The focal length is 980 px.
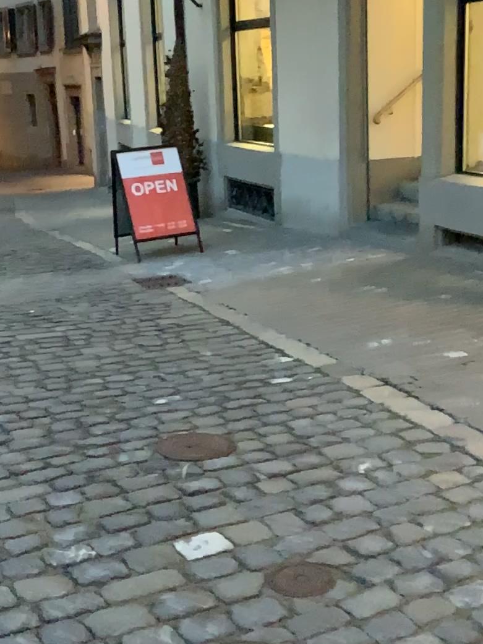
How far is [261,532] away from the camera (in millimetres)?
3084

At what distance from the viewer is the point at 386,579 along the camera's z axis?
9.07ft

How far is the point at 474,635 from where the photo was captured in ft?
8.10

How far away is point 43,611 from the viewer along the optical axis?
265cm

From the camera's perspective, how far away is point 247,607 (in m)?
2.65

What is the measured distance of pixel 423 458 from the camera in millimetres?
3625

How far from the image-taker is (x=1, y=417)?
4.21 m

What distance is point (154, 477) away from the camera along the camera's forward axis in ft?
11.6
